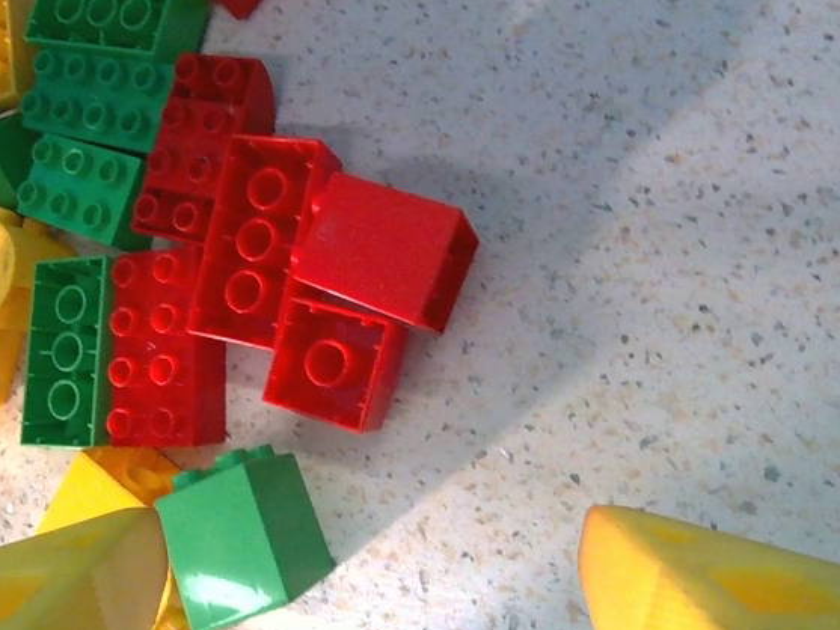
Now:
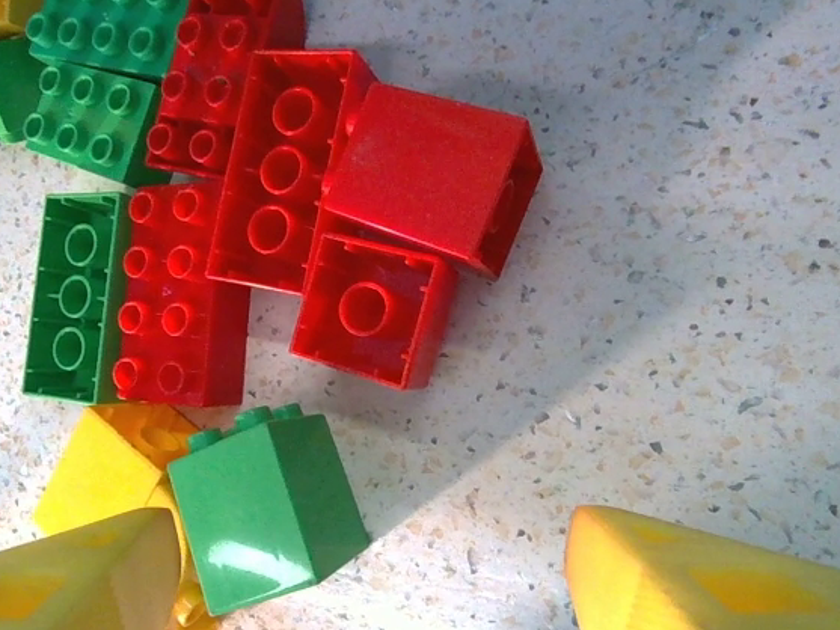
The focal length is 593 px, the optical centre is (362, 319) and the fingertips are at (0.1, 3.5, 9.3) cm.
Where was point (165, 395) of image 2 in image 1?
[157, 439]
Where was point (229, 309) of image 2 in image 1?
[209, 359]
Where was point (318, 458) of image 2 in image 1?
[289, 493]
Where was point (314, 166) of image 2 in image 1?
[284, 237]
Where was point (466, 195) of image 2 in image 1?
[412, 268]
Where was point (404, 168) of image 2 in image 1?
[360, 244]
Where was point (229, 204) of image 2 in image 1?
[209, 268]
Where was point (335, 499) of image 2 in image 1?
[304, 529]
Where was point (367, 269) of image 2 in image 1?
[329, 326]
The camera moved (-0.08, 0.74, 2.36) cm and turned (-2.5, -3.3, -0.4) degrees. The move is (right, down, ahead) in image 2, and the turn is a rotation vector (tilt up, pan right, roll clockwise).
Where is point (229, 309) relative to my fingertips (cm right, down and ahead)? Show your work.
Match in image 1: (209, 359)
Lens distortion: small
Corrected for the turn = (209, 359) rotated by (2.5, 3.3, 0.4) degrees = (245, 332)
Shift in y = 332 − 309 = 23 px
Pixels from centre = 332 − 319 = 13 px
Depth = (focal length × move down − pixels from centre × move ahead) / shift = (593 × 0.74 − 13 × 2.36) / 23 = (438.82 − 30.68) / 23 = 408.14 / 23 = 17.7 cm
Right of the camera = (x − centre x) × depth / focal length = (229 − 362) × 17.7 / 593 = -4.0 cm
Down from the camera = (y − centre y) × depth / focal length = (309 − 319) × 17.7 / 593 = -0.3 cm
From the fingertips = (right, down, depth) − fingertips = (-4.0, -0.3, 17.7) − (0.1, 3.5, 9.3) = (-4.1, -3.8, 8.4) cm
Is that point where the fingertips would close? no
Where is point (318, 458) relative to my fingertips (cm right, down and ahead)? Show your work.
Match in image 1: (289, 493)
Lens distortion: small
Corrected for the turn = (289, 493) rotated by (2.5, 3.3, 0.4) degrees = (323, 464)
Shift in y = 464 − 458 = 6 px, too small to triangulate
Depth ≈ 15.4 cm
Right of the camera = (x − centre x) × depth / focal length = (318 − 362) × 15.4 / 593 = -1.1 cm
Down from the camera = (y − centre y) × depth / focal length = (458 − 319) × 15.4 / 593 = 3.6 cm
From the fingertips = (right, down, depth) − fingertips = (-1.1, 3.6, 15.4) − (0.1, 3.5, 9.3) = (-1.2, 0.1, 6.1) cm
Is that point where the fingertips would close? no
